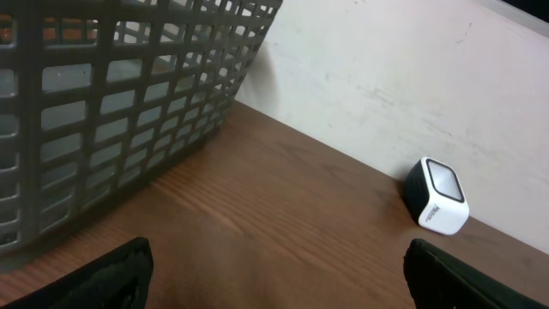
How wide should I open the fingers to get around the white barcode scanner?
Approximately 10.3 centimetres.
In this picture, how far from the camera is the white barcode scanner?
Approximately 48.1 centimetres.
